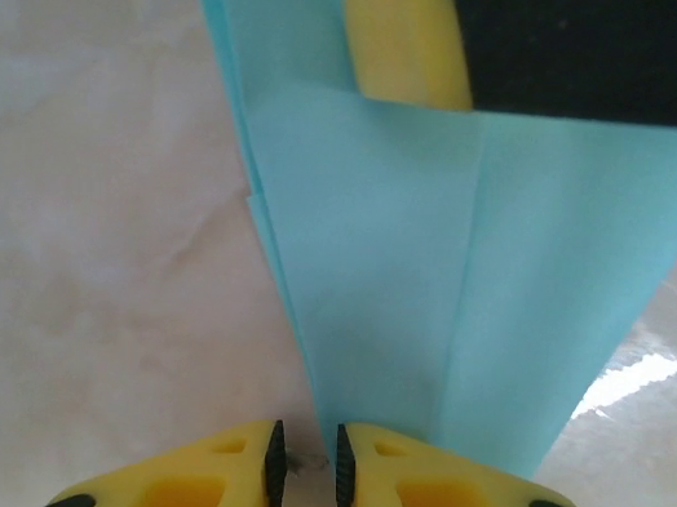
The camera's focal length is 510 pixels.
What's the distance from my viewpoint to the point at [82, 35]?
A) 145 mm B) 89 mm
B
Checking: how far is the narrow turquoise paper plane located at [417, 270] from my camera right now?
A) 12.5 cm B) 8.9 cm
B
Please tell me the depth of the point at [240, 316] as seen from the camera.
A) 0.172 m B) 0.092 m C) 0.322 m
B
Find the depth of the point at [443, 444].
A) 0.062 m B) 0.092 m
B
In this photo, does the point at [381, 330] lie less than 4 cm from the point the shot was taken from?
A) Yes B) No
B
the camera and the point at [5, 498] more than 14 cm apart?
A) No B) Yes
A
